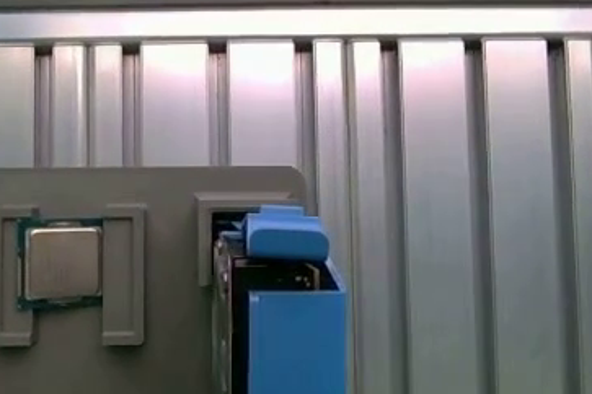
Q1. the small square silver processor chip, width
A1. Looks like 31 millimeters.

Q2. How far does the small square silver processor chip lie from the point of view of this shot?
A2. 267 millimeters, roughly.

